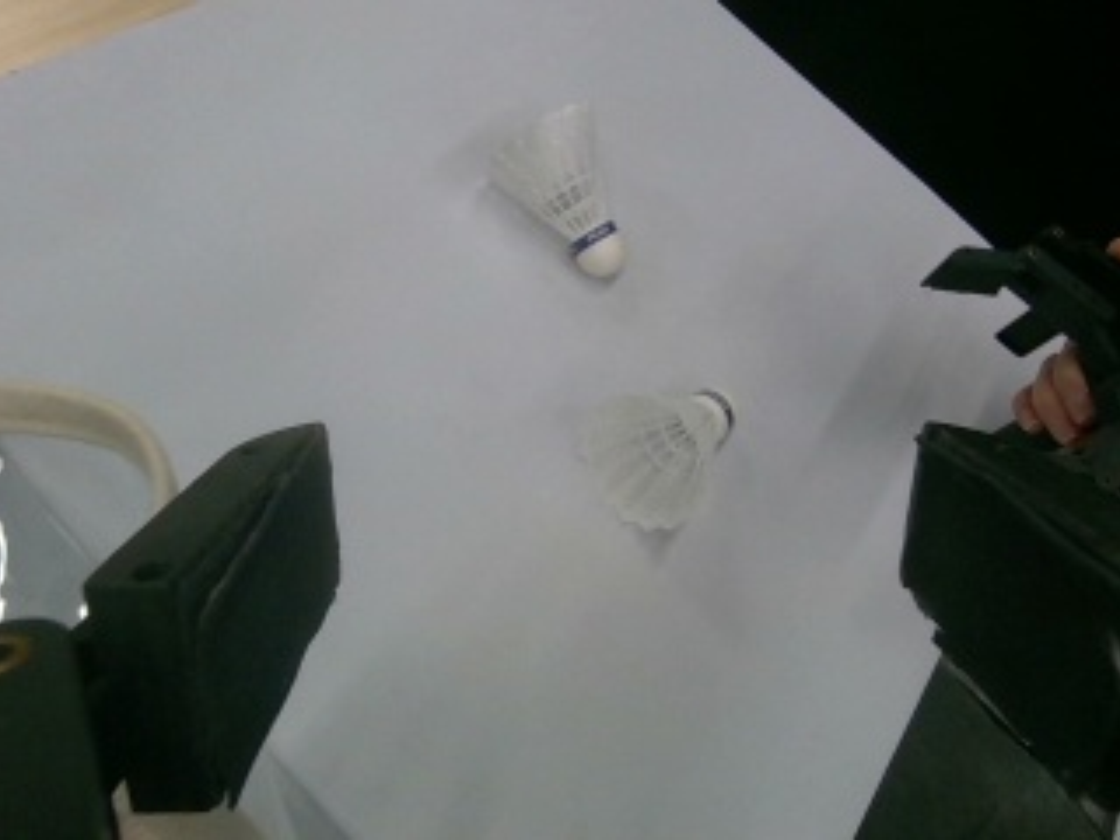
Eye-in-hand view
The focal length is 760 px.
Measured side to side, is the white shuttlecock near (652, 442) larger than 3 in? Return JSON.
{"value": false}
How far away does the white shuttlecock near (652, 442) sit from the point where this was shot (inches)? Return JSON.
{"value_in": 14}
